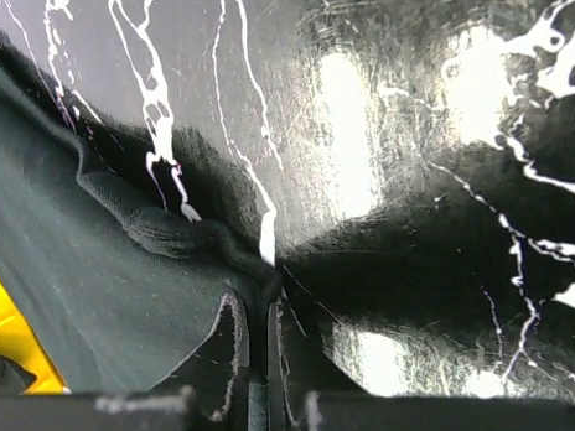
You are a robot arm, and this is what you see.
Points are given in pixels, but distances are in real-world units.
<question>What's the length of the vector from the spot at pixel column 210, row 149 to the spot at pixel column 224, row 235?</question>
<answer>~2.7 cm</answer>
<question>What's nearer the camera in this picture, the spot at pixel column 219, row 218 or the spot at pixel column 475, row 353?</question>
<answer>the spot at pixel column 475, row 353</answer>
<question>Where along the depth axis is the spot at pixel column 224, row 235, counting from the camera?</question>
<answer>~14.8 cm</answer>
